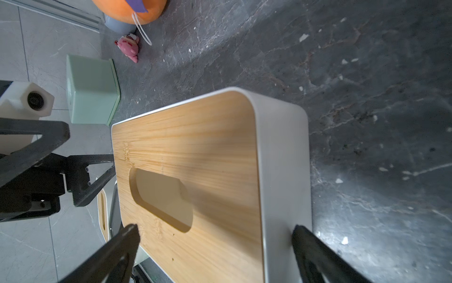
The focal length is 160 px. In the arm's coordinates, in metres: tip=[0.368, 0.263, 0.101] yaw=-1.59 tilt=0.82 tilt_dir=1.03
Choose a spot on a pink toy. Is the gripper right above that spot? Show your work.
Pink toy: pixel (127, 42)
Spot straight below the gripper: (218, 232)
Error right in the image ≈ -0.297 m
Error up in the image ≈ 0.211 m
Image right, in the arm's axes = (cos(yaw), sin(yaw)) = (cos(-1.59), sin(-1.59)) = (-0.019, -1.000)
Image up, in the arm's axes = (-sin(yaw), cos(yaw)) = (1.000, -0.019)
Move = error right × image right + error up × image up = -0.297 × (-0.019, -1.000) + 0.211 × (1.000, -0.019) = (0.217, 0.293) m
Target = tip + move = (0.368, 0.263) + (0.217, 0.293) = (0.585, 0.556) m
Length of the move = √(0.217² + 0.293²) = 0.365 m
Lined up (within 0.02 m)? 0.365 ≥ 0.02, so no
